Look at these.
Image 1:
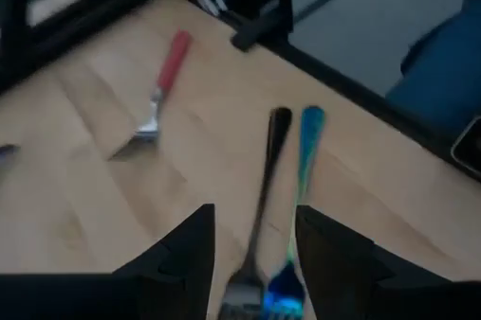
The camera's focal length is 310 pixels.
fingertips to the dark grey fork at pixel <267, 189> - 127 mm
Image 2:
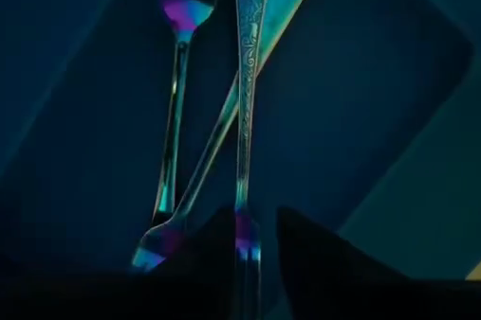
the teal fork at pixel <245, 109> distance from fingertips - 63 mm
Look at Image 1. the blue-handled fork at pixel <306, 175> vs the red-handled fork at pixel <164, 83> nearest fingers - the blue-handled fork
